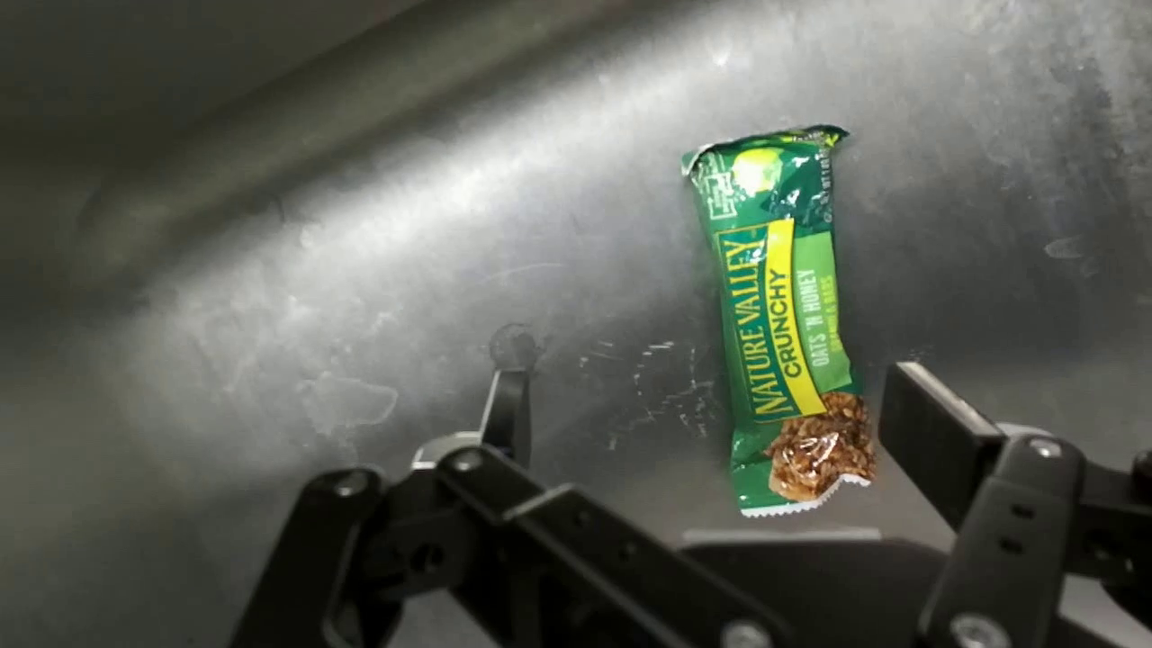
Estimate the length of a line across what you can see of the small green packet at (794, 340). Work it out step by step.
True span ~ 12.8 cm
Endpoints: (761, 135), (821, 503)
Span in the image = sqrt((821 - 761)**2 + (503 - 135)**2) = 373 px
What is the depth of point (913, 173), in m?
0.227
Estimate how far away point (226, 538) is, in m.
0.242
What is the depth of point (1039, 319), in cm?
23.2
